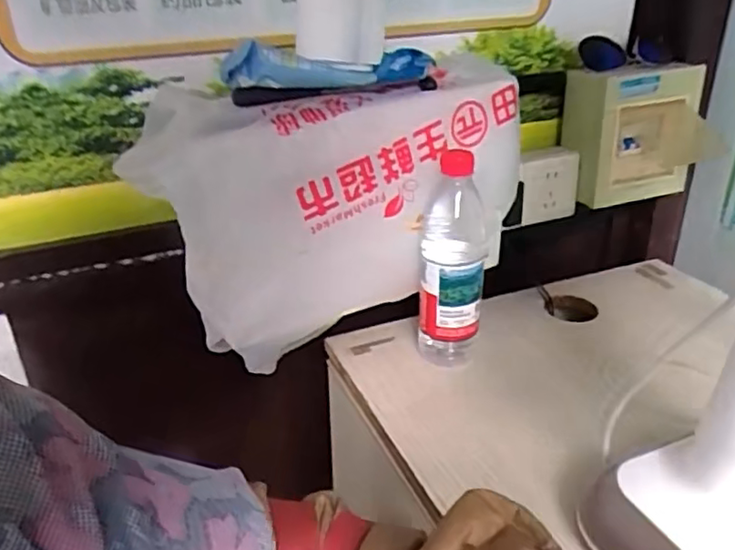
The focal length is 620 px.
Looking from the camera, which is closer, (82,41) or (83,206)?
(82,41)

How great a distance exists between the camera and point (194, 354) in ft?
2.215

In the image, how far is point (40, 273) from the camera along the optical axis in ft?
2.022

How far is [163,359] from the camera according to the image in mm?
665

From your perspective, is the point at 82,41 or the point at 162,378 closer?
the point at 82,41

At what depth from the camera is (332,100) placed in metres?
0.541

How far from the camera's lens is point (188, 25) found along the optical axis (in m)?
0.574

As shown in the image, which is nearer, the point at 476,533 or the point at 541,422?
the point at 476,533

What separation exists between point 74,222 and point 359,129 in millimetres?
297

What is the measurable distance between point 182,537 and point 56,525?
62 mm

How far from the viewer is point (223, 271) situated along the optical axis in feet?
1.910

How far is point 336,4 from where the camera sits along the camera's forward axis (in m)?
0.600

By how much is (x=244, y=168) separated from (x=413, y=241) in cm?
19.0

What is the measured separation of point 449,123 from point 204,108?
0.733 ft

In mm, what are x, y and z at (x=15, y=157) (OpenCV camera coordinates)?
(-322, -108, 571)

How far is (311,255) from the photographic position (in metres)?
0.580

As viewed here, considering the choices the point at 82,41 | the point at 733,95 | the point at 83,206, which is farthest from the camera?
the point at 733,95

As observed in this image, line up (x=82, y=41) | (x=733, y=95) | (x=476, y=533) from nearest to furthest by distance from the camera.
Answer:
1. (x=476, y=533)
2. (x=82, y=41)
3. (x=733, y=95)

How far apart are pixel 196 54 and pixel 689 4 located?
634mm

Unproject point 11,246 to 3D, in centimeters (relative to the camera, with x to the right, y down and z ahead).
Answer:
(-34.2, -2.8, 60.0)

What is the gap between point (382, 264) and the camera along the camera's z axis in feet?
2.040

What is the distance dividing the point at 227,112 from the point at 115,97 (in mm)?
119

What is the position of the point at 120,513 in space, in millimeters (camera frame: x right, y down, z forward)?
(-92, 89, 233)
